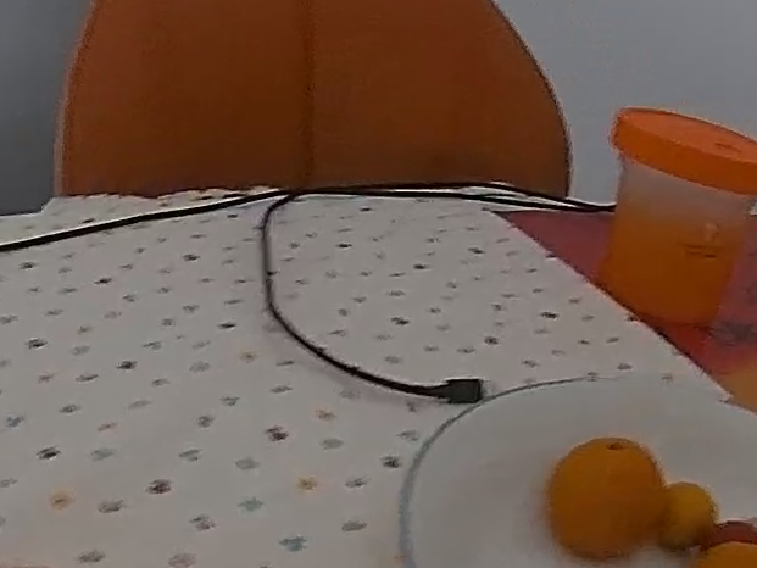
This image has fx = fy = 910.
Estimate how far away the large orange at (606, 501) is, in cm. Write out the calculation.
Real size ~ 4.1 cm
Edges: (606, 439), (606, 558)
Size in pixels = 558 - 439 = 119 px
Depth = focal length * real size / size in pixels = 910 * 4.1 / 119 = 31.4 cm
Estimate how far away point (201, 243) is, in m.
0.519
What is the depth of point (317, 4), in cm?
78.6
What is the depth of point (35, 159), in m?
1.697
